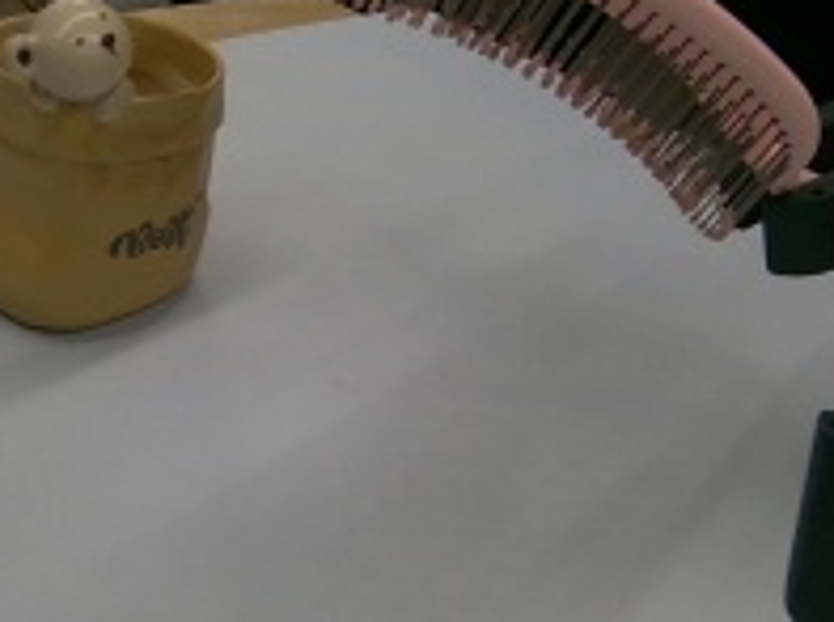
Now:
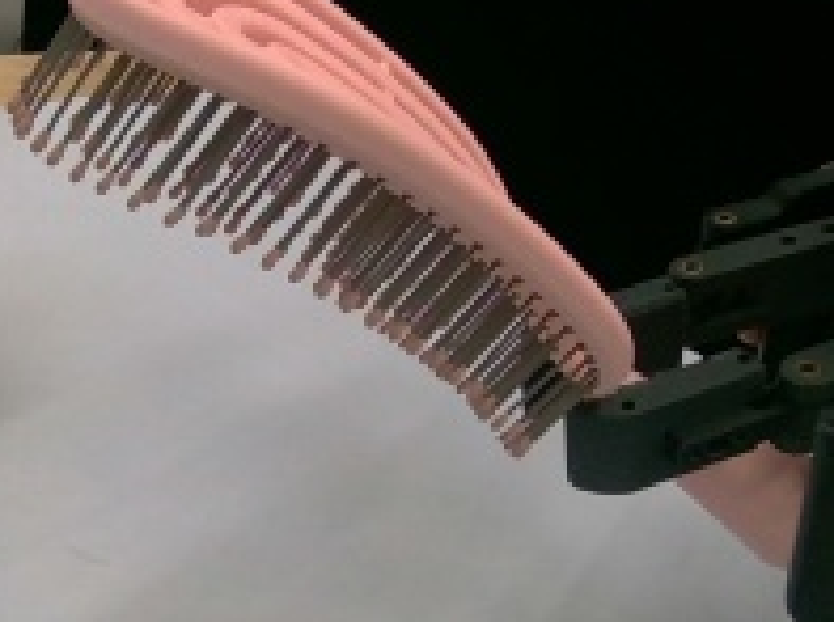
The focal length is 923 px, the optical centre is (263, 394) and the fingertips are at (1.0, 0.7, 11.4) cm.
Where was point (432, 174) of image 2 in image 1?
out of view
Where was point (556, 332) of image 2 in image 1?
[764, 124]
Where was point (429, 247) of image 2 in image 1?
[661, 63]
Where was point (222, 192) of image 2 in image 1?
[504, 21]
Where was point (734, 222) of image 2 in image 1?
out of view
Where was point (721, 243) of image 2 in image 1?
out of view
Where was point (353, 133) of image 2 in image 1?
out of view
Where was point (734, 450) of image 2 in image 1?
out of view
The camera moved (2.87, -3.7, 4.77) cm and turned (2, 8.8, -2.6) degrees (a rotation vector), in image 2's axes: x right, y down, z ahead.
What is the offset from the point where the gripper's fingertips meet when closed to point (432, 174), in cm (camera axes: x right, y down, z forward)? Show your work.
Match in image 1: out of view, so can't triangulate
Depth ≈ 12.6 cm
Right of the camera = (x - centre x) * depth / focal length = (432 - 263) * 12.6 / 923 = 2.3 cm
Down from the camera = (y - centre y) * depth / focal length = (174 - 394) * 12.6 / 923 = -3.0 cm
Offset = (right, down, depth) - fingertips = (2.3, -3.0, 12.6) - (1.0, 0.7, 11.4) = (1.3, -3.7, 1.2) cm
If I closed now, would that point be between the fingertips? no
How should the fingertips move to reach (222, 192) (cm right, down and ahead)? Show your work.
Match in image 1: (504, 21)
Lens distortion: small
Without the rotation = (504, 21) rotated by (-2, -8.8, 2.6) degrees = (370, 76)
Disparity in x = 370 - 222 = 148 px
Pixels from centre = 370 - 263 = 107 px
Depth = (focal length * move right - pixels from centre * move ahead) / disparity = (923 * 2.87 - 107 * 4.77) / 148 = (2649.01 - 510.39) / 148 = 2138.62 / 148 = 14.5 cm
Right of the camera = (x - centre x) * depth / focal length = (222 - 263) * 14.5 / 923 = -0.6 cm
Down from the camera = (y - centre y) * depth / focal length = (192 - 394) * 14.5 / 923 = -3.2 cm
Offset = (right, down, depth) - fingertips = (-0.6, -3.2, 14.5) - (1.0, 0.7, 11.4) = (-1.6, -3.9, 3.1) cm
If I closed now, would that point be between the fingertips? no
